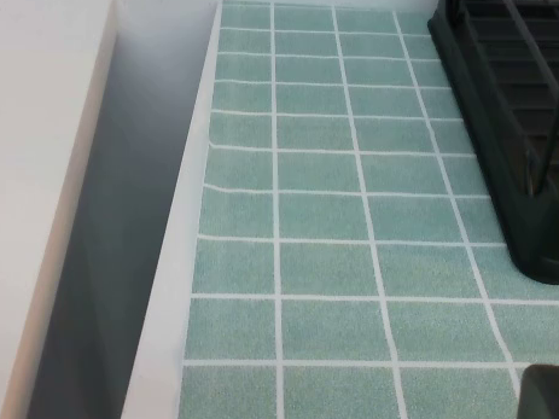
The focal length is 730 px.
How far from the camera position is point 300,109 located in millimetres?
500

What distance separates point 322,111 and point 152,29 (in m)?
0.229

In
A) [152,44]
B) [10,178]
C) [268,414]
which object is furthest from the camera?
[152,44]

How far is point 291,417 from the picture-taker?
0.301m

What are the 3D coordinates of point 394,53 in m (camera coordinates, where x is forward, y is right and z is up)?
(0.574, 0.089, 0.121)

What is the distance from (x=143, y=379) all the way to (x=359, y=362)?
9.4cm

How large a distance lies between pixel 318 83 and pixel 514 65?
0.467 ft

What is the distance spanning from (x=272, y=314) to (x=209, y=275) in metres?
0.040

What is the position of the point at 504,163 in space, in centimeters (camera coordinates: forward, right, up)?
(41.6, 12.8, 2.6)

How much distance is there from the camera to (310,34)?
23.37 inches

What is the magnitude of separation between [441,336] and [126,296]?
573mm

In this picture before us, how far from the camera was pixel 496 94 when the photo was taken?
1.493ft

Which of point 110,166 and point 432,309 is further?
point 110,166

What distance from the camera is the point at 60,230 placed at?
40.1cm

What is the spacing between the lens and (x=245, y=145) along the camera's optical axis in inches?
18.18

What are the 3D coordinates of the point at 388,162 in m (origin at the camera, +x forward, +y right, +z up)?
(0.454, 0.067, 0.029)

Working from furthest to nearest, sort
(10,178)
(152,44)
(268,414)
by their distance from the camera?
(152,44)
(10,178)
(268,414)

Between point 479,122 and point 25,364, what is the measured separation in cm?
30.1

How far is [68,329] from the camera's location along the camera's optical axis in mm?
884

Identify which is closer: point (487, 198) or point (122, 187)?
point (487, 198)

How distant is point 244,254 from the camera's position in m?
0.379

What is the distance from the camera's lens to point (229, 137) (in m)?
0.468

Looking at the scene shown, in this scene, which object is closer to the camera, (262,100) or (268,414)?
(268,414)
